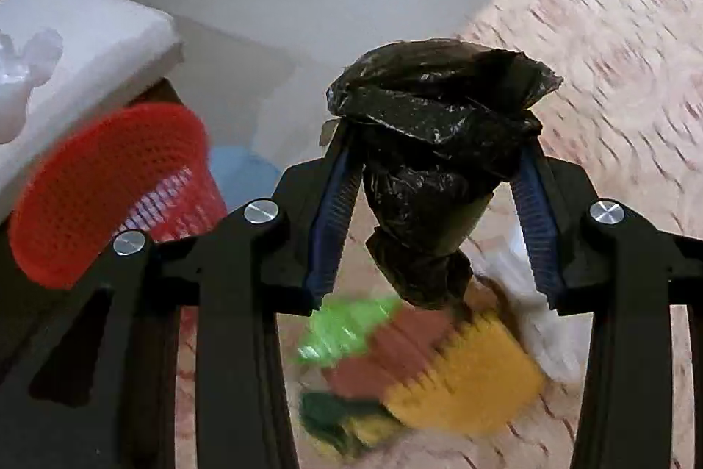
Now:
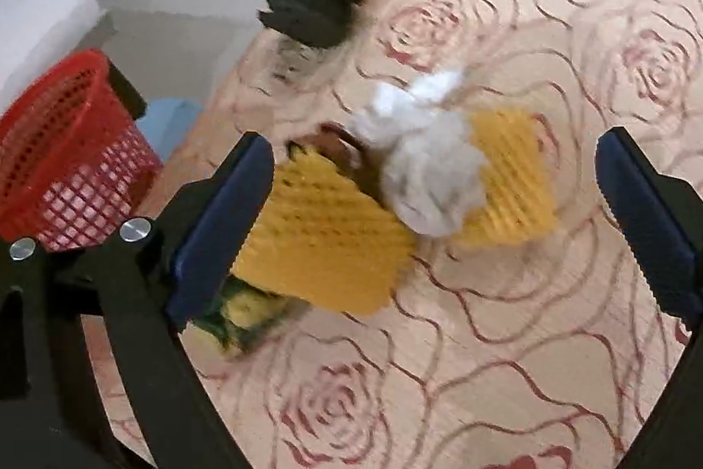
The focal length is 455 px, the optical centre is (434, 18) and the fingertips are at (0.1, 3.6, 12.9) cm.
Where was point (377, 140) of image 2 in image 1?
[516, 291]
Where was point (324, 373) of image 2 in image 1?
out of view
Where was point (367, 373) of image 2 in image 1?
out of view
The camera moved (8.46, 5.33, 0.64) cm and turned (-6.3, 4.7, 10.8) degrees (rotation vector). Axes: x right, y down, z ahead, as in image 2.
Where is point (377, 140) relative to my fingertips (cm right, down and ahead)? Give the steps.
Match in image 1: (516, 291)
Lens distortion: too large to triangulate
Depth by eye ~ 22.1 cm
Right of the camera ~ -2.9 cm
Down from the camera ~ 6.1 cm
Offset = (right, down, depth) - fingertips = (-2.9, 6.1, 22.1) - (0.1, 3.6, 12.9) = (-3.0, 2.5, 9.2) cm
Between the fingers? no
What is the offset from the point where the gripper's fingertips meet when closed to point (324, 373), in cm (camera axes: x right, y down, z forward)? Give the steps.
Match in image 1: out of view, so can't triangulate
Depth by eye ~ 16.5 cm
Right of the camera ~ -5.4 cm
Down from the camera ~ 17.2 cm
Offset = (right, down, depth) - fingertips = (-5.4, 17.2, 16.5) - (0.1, 3.6, 12.9) = (-5.5, 13.6, 3.6) cm
Between the fingers? no
